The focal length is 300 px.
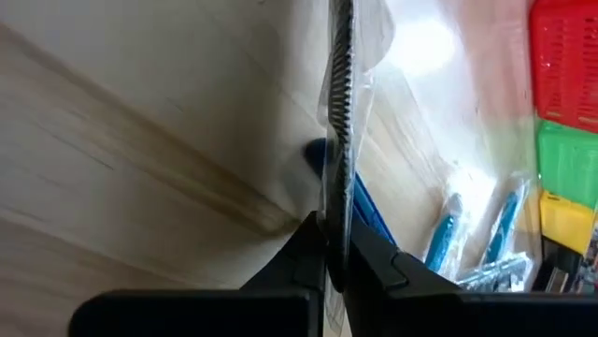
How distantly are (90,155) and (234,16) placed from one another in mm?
47

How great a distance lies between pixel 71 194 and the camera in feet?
0.206

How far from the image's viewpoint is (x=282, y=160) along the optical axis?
0.323 ft

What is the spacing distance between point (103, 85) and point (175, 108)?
1.5 centimetres

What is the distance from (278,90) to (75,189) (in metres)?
0.057

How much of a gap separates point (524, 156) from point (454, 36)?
229mm

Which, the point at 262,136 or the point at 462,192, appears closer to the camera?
the point at 262,136

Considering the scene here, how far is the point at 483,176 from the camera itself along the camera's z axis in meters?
0.241

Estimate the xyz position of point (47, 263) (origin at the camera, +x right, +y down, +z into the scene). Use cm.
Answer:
(-5.4, 1.9, 6.3)

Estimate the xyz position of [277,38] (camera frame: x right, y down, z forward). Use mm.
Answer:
(-7, -37, 85)

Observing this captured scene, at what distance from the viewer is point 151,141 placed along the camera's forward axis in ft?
0.232

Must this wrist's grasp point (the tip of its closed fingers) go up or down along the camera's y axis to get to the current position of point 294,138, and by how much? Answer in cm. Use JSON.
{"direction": "up", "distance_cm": 3.0}

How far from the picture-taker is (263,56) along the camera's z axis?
8.4cm

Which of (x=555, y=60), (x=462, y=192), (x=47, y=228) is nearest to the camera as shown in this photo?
(x=47, y=228)

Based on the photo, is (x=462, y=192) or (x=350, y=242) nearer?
(x=350, y=242)

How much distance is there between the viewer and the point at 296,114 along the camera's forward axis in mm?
97

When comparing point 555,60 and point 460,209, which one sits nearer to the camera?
point 460,209

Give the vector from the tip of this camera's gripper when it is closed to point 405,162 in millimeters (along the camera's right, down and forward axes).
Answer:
(42, -23, 40)

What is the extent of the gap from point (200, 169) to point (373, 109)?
74mm

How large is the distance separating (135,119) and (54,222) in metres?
0.027

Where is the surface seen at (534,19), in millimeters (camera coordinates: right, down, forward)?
(176, -114, 226)

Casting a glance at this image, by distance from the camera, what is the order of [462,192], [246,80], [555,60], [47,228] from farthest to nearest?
[555,60]
[462,192]
[246,80]
[47,228]

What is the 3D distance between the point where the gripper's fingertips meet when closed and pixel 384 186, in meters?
0.044

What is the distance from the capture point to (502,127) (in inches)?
9.50

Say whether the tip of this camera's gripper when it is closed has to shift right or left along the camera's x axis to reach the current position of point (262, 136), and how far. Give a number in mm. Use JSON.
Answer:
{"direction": "left", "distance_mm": 22}

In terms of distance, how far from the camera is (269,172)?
9.6cm

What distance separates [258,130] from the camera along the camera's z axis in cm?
8.9
